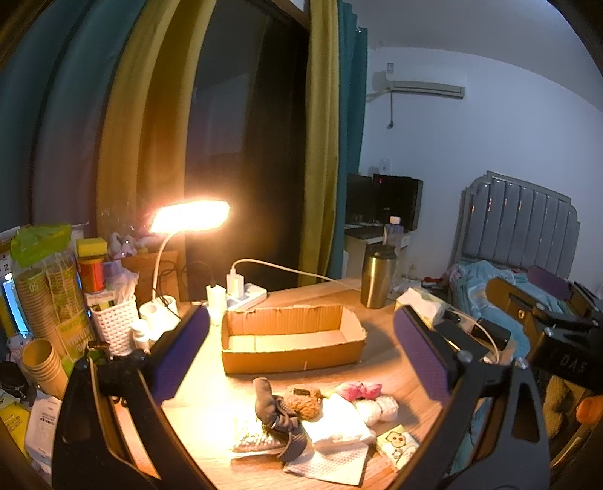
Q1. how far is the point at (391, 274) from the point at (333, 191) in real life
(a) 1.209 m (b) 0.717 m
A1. (b) 0.717 m

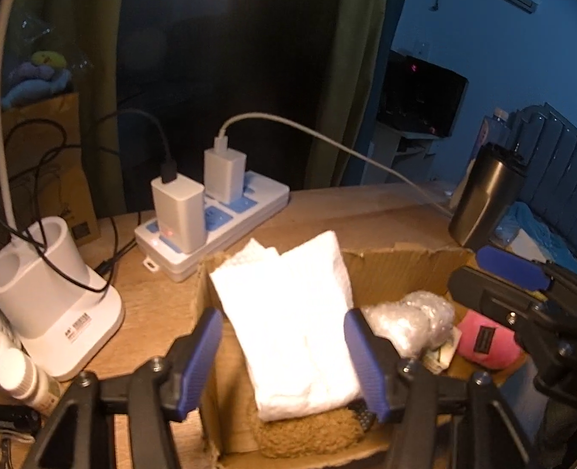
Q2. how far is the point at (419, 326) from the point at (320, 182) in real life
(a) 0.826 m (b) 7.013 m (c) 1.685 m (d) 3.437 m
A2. (a) 0.826 m

